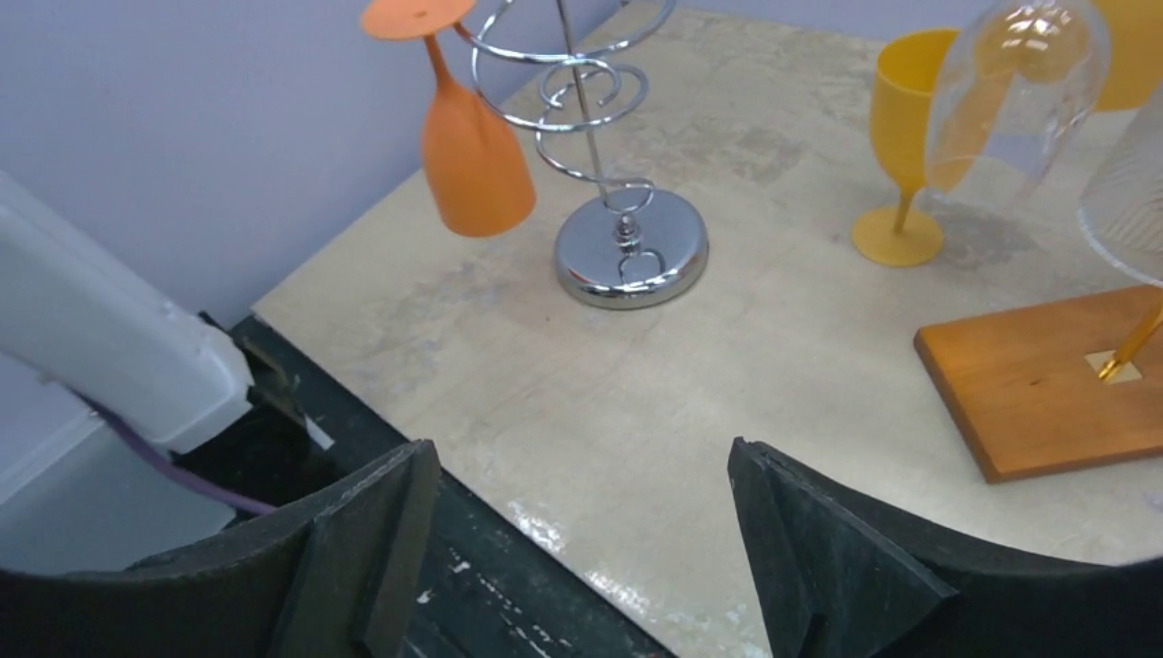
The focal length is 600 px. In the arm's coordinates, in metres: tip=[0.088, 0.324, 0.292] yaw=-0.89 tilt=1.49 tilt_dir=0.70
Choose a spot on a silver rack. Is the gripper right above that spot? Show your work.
Silver rack: at (631, 247)
Going straight down, the gripper lands: below the image
Offset right in the image ≈ -0.015 m
Offset up in the image ≈ 0.338 m
Image right, in the arm's axes = (cos(yaw), sin(yaw)) = (cos(-0.89), sin(-0.89)) = (0.629, -0.777)
Image up, in the arm's axes = (-sin(yaw), cos(yaw)) = (0.777, 0.629)
Move = offset right * image right + offset up * image up = -0.015 * (0.629, -0.777) + 0.338 * (0.777, 0.629) = (0.253, 0.224) m
New position = tip + move = (0.088, 0.324) + (0.253, 0.224) = (0.341, 0.548) m
Distance to move = sqrt(0.253^2 + 0.224^2) = 0.338 m
Lined up (within 0.02 m)? 0.338 >= 0.02, so no
